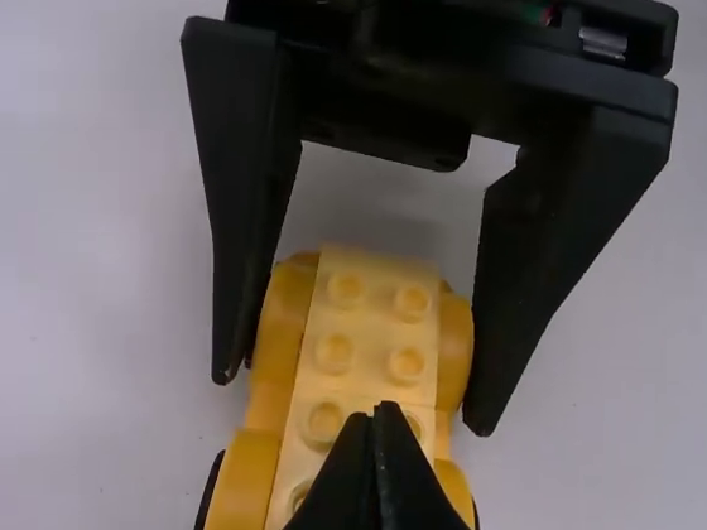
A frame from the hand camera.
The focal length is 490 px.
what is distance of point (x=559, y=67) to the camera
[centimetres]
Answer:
9.4 cm
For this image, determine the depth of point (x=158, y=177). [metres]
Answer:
0.176 m
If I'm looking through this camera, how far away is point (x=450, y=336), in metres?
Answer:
0.117 m
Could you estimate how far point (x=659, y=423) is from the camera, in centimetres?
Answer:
15.7 cm
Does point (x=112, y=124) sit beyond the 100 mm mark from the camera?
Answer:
yep
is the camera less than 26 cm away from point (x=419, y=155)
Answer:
yep
